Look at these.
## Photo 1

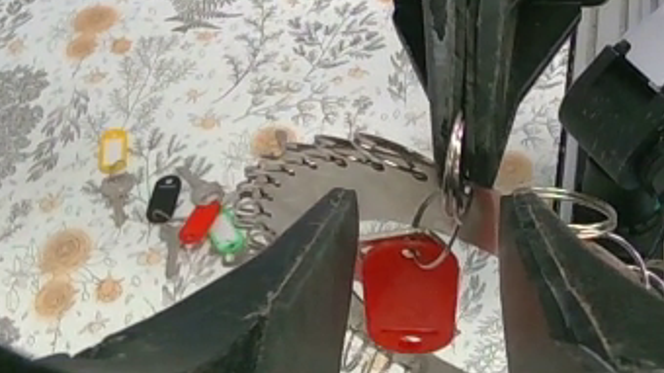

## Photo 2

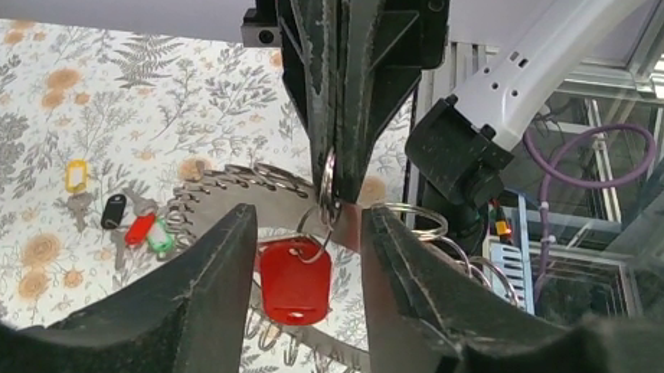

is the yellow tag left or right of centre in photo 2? left
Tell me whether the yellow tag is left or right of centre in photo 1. left
